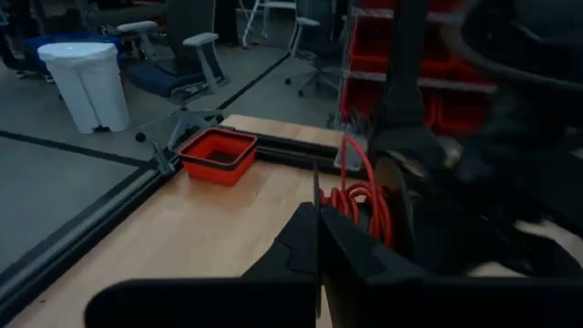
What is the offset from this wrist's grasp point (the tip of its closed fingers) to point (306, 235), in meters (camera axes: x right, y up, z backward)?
(-0.007, 0.001, 0.032)

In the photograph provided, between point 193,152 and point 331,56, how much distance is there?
2.493 metres

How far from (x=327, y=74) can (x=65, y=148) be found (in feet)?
7.793

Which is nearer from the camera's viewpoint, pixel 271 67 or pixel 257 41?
pixel 271 67

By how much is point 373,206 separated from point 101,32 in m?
3.474

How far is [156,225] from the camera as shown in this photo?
1.445 feet

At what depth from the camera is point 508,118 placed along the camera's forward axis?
0.217 metres

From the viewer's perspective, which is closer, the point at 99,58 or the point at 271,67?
the point at 99,58

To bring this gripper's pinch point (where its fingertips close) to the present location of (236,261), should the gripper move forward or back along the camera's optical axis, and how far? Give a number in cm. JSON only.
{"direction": "forward", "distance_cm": 28.2}

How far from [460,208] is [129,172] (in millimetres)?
2028

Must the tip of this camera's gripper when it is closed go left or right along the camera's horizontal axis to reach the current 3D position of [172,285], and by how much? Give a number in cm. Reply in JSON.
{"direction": "left", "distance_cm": 2.5}

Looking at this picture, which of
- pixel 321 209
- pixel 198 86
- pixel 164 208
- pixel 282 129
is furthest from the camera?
pixel 198 86

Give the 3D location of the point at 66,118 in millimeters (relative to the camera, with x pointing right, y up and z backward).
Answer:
(-1923, 402, -2466)

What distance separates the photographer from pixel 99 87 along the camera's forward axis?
2.088m

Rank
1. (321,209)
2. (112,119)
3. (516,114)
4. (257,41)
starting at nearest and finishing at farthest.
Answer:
1. (321,209)
2. (516,114)
3. (112,119)
4. (257,41)

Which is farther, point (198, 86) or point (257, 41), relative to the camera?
point (257, 41)

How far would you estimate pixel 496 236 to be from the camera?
20.7cm

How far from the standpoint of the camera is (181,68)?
6.463 feet

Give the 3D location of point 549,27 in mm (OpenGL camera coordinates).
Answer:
(157, 85, -179)

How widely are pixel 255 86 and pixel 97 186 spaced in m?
1.888

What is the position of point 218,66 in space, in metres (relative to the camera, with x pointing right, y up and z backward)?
(-0.492, 0.657, -1.924)

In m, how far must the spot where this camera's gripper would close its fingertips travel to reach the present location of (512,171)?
0.167

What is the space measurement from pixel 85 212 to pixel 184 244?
59.04 inches

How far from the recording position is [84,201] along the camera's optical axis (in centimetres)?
163.7

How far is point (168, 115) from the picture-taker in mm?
2533

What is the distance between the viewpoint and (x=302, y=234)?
0.078m

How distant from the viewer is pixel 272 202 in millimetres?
492
